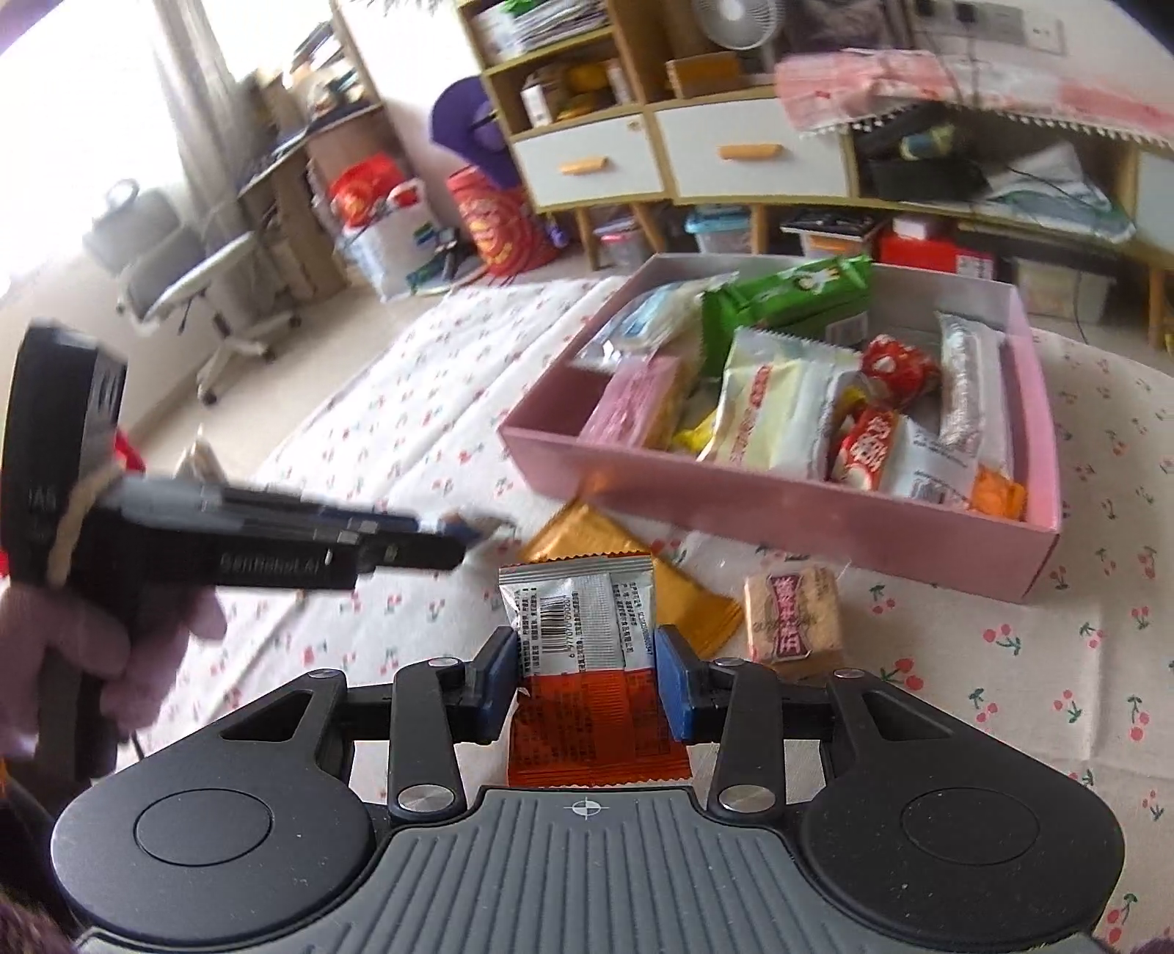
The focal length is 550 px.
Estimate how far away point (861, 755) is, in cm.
6.0
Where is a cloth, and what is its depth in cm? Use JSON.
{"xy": [397, 459], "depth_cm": 36.6}
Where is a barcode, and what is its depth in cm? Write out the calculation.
Pixel: (556, 630)
Opposite edges: (555, 596), (555, 652)
Size in the image = 652 - 596 = 56 px
Real size ≈ 1.4 cm
Depth = focal length × real size / size in the image = 550 × 1.4 / 56 = 13.8 cm
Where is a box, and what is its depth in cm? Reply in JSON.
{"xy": [915, 253], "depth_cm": 78.5}
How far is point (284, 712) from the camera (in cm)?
7.4
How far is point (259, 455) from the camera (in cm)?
129.7
